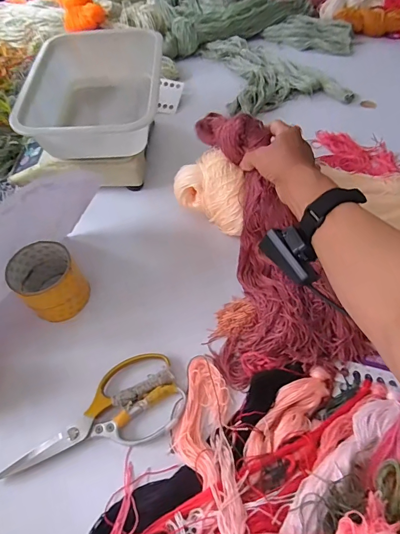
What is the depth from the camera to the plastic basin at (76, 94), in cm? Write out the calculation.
Edge pixels: (15, 100), (158, 99)
Real size across the line of sight ≈ 23.8 cm
Size in pixels = √((158 - 15)² + (100 - 99)²) = 143 px
Focal length ≈ 350 px
Distance = focal length × real size / size in pixels = 350 × 23.8 / 143 = 58.3 cm
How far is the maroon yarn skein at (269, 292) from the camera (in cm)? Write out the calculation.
Edge pixels: (213, 112), (333, 369)
Real size across the line of sight ≈ 38.0 cm
Size in pixels = √((333 - 213)² + (369 - 112)²) = 284 px
Distance = focal length × real size / size in pixels = 350 × 38.0 / 284 = 46.8 cm
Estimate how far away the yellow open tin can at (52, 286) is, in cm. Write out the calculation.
Edge pixels: (20, 249), (80, 311)
Real size across the line of sight ≈ 11.6 cm
Size in pixels = √((80 - 20)² + (311 - 249)²) = 86 px
Distance = focal length × real size / size in pixels = 350 × 11.6 / 86 = 47.2 cm
